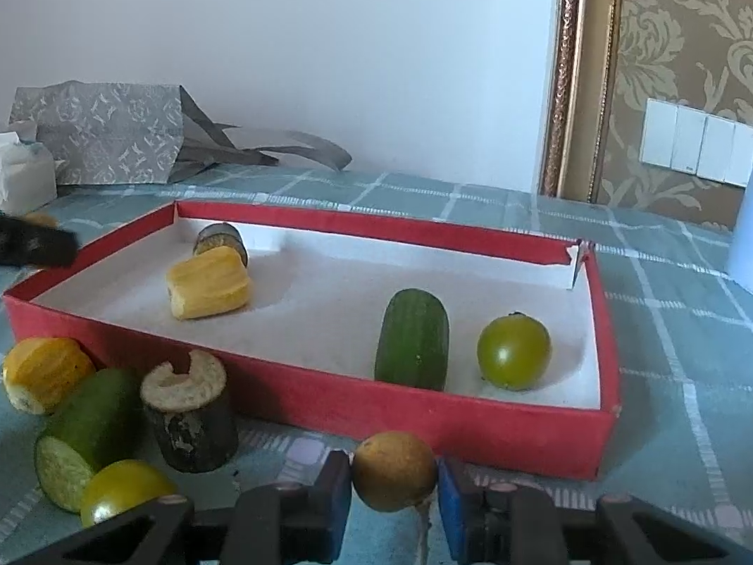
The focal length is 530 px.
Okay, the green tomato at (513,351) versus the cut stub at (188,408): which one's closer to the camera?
The cut stub is the nearer one.
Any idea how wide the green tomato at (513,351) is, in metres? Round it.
0.03 m
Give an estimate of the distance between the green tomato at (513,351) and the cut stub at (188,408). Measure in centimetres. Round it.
It's about 14 cm.
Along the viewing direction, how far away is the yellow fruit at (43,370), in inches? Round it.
8 in, roughly.
